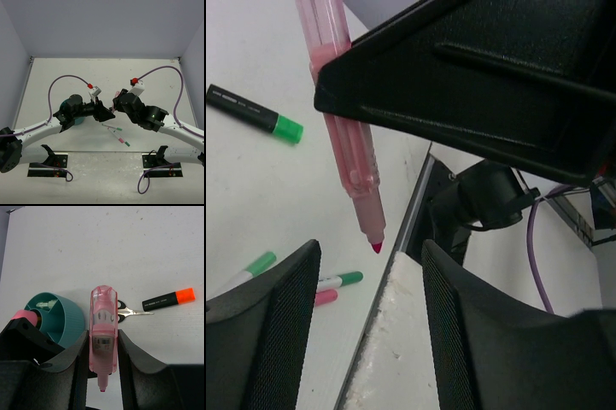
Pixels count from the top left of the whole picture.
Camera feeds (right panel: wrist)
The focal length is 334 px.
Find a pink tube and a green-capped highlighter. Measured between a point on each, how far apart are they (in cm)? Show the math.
Pink tube: pixel (350, 144), depth: about 10.7 cm
Green-capped highlighter: pixel (253, 112), depth: about 35.5 cm
Gap in the image plane: about 15.4 cm
Depth gap = 35.5 - 10.7 = 24.8 cm
Straight-line distance = sqrt(gap in the image plane^2 + depth gap^2) = sqrt(15.4^2 + 24.8^2) = 29.2 cm
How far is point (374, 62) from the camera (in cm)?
8.9
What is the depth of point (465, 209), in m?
0.447
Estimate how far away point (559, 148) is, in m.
0.098
